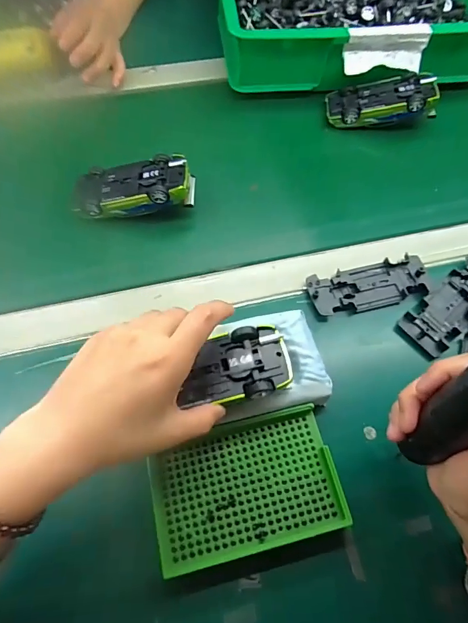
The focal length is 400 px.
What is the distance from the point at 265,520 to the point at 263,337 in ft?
0.444

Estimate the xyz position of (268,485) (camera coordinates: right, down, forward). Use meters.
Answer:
(0.027, 0.134, 0.309)

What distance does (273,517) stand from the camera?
29.9 cm

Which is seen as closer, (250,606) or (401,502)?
(250,606)

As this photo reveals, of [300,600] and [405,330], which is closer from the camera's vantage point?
[300,600]

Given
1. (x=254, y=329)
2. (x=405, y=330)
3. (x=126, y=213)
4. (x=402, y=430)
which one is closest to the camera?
(x=402, y=430)

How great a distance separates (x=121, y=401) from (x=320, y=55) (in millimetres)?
493

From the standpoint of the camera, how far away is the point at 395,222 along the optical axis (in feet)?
1.478

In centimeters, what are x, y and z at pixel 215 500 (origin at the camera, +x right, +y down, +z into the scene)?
(-1.4, 14.3, 30.2)

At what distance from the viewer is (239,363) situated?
29.8 centimetres

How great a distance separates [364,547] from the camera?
30.2 centimetres

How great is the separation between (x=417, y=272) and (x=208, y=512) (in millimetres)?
300

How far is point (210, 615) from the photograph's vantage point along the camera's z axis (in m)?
0.280

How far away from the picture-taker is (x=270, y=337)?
31.0 centimetres

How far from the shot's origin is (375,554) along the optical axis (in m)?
0.301

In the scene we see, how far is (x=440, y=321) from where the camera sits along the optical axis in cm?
38.0

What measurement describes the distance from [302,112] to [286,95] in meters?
0.037

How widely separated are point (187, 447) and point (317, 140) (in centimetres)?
41.5

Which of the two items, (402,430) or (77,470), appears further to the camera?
(402,430)

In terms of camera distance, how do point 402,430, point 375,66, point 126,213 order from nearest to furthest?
point 402,430 < point 126,213 < point 375,66

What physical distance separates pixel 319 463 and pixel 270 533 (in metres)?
0.064

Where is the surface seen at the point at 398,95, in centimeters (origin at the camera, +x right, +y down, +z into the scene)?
(20.1, -26.5, 49.1)

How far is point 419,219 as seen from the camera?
458 millimetres
